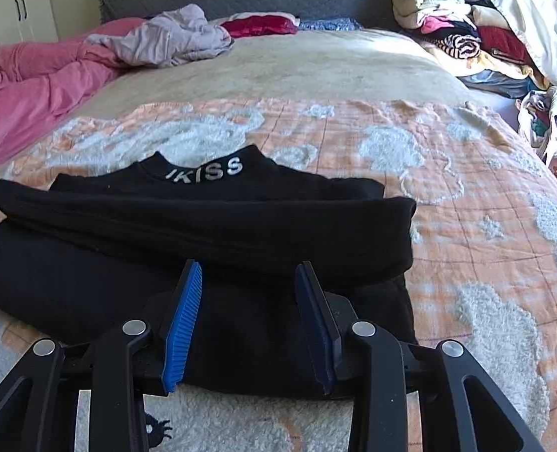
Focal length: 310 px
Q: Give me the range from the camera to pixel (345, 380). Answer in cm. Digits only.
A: 6.8
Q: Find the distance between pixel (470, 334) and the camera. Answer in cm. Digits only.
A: 18.1
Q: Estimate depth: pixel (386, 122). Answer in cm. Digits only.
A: 45.3
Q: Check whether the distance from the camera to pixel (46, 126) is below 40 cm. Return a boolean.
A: False
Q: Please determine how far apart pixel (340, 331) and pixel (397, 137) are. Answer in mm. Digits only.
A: 395
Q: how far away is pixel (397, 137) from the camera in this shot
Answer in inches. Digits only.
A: 16.1
